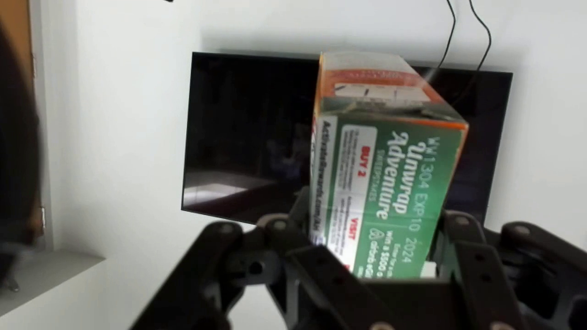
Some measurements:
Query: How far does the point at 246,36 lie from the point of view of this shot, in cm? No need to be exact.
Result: 147 cm
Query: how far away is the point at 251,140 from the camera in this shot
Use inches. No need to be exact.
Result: 56 in
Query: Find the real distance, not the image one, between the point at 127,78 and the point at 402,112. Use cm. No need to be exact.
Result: 184 cm
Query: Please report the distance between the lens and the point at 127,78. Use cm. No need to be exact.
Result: 168 cm
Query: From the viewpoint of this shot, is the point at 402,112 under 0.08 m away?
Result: no
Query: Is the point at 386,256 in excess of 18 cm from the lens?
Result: no
